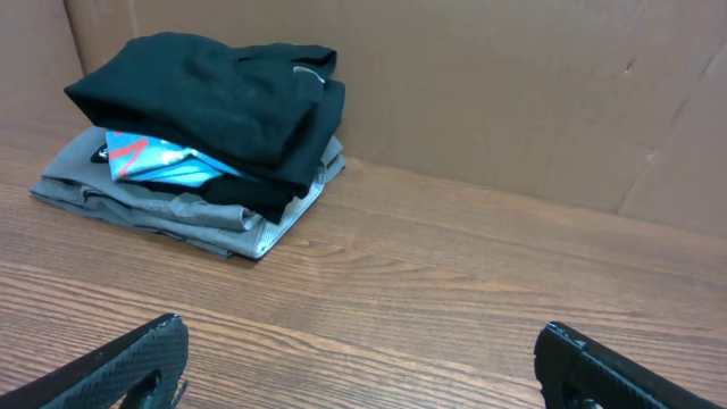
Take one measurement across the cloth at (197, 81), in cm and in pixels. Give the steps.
Physical span ≈ 22.0 cm
Edge pixels: (119, 53), (333, 130)
Apparent span = sqrt((333 - 119)^2 + (130 - 53)^2) = 227 px
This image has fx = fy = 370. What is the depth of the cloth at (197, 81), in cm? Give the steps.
Distance = focal length * physical span / apparent span = 370 * 22.0 / 227 = 35.9 cm
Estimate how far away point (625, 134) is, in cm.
54.9
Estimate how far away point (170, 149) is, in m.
0.335
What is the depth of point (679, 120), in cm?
53.1
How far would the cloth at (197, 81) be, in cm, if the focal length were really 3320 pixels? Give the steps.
Distance = focal length * physical span / apparent span = 3320 * 22.0 / 227 = 321.8 cm
